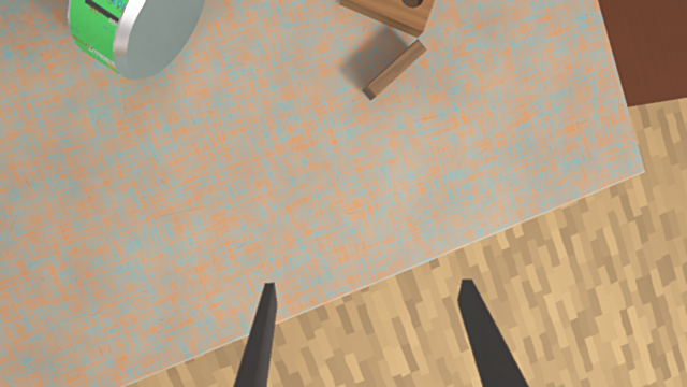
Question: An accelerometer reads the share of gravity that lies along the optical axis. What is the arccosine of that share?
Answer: roughly 8°

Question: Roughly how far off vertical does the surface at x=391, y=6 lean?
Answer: roughly 90°

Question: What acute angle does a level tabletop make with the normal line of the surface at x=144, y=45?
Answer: roughly 0°

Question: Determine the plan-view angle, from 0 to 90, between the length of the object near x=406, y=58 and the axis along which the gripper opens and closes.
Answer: roughly 41°

